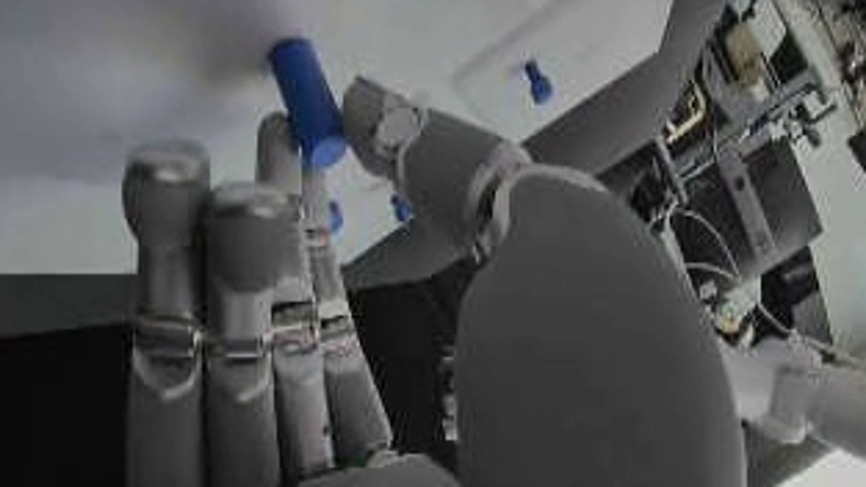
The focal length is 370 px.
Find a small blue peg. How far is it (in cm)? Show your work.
Location: (305, 100)
Edge pixels: (288, 40), (330, 163)
Size in the image = √((330 - 288)² + (163 - 40)²) = 130 px
Real size ≈ 4.3 cm
Depth = focal length × real size / size in the image = 370 × 4.3 / 130 = 12.2 cm
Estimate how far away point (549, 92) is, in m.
0.202
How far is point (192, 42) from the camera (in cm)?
11.2
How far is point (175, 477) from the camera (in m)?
0.067
